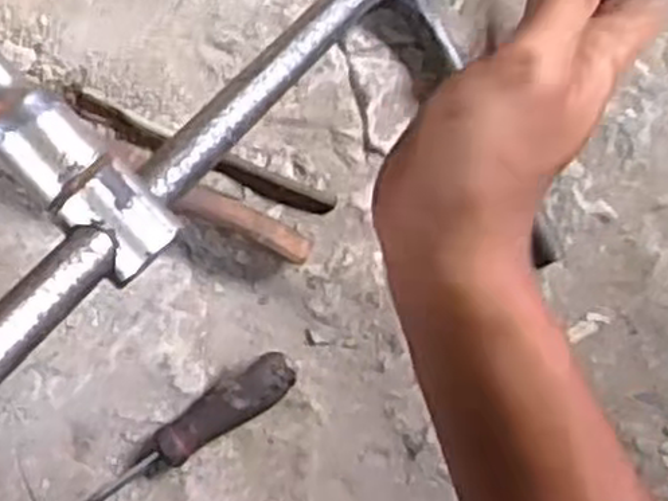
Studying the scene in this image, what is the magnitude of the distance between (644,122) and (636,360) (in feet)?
0.509

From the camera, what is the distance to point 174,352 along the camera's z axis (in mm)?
598

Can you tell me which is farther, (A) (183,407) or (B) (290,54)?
(A) (183,407)

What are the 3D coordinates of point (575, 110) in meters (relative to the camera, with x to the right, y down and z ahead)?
(0.079, -0.047, 0.350)

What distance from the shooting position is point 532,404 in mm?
366

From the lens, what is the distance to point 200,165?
10.11 inches

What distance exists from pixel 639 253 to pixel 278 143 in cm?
24.4

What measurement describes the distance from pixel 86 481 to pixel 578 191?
14.46 inches

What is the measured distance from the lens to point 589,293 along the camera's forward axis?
2.172 ft

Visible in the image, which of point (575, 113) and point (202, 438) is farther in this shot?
point (202, 438)

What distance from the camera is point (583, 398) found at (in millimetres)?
375

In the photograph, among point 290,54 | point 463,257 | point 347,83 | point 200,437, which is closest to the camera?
point 290,54

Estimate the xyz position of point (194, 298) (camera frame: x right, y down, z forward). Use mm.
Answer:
(-91, 31, 607)

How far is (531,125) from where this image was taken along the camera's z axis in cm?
33.8

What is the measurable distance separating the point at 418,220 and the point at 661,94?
0.381 meters

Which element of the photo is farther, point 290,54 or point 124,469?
point 124,469

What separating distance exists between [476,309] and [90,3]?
381 mm

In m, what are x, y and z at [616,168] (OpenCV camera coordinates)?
(0.177, -0.052, 0.670)

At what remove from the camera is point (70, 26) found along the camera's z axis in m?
0.611

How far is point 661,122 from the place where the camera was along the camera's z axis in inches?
26.95

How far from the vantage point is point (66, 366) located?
584mm

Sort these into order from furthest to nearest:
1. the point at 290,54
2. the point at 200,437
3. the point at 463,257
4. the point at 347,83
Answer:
the point at 347,83, the point at 200,437, the point at 463,257, the point at 290,54

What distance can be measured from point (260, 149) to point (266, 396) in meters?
0.160
